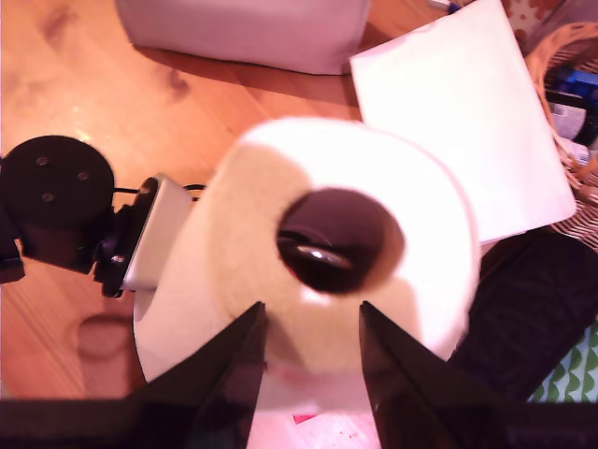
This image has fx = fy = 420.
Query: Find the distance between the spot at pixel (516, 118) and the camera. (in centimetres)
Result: The depth is 37.3 centimetres.
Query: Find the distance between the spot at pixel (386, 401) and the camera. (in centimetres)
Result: The depth is 10.1 centimetres.
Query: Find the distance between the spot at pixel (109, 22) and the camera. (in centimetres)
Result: The depth is 50.2 centimetres.
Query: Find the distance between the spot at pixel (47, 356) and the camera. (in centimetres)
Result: The depth is 40.7 centimetres.
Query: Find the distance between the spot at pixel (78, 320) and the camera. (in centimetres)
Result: The depth is 41.7 centimetres.
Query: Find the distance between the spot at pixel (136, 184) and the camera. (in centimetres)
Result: The depth is 45.4 centimetres.
